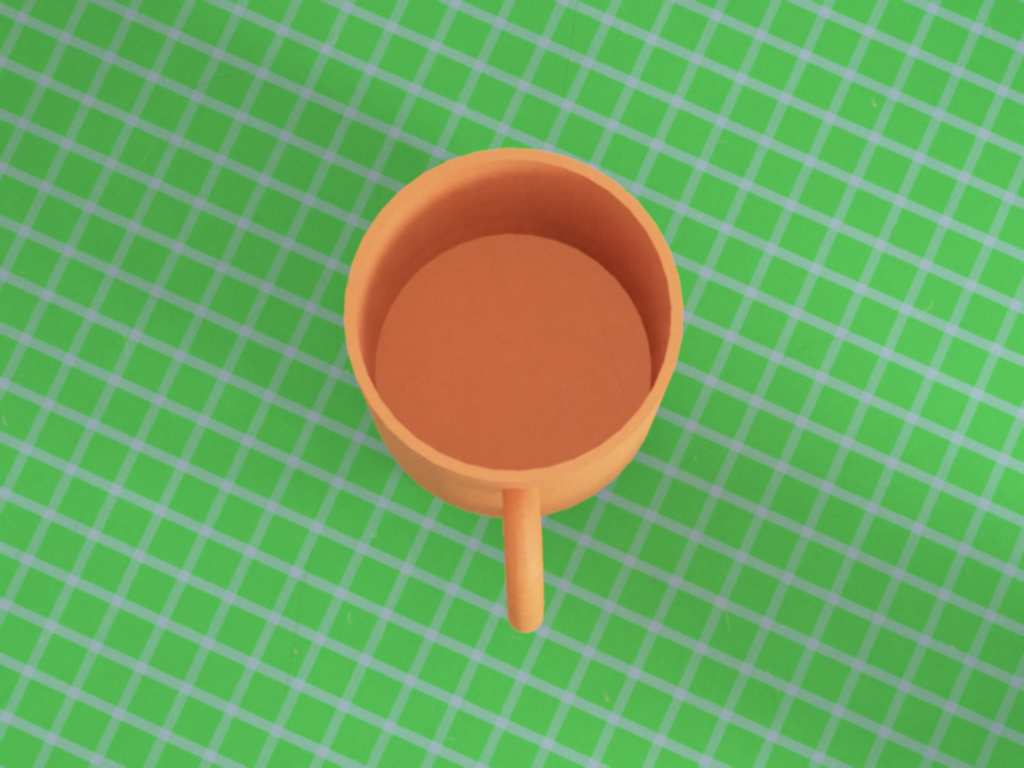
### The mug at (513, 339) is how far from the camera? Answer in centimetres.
81

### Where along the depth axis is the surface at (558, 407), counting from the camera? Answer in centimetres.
81

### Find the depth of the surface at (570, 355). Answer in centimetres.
81

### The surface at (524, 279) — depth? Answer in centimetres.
81

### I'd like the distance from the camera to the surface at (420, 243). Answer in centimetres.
78

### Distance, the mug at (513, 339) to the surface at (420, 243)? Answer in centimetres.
5

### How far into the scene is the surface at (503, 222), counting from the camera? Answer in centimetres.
80

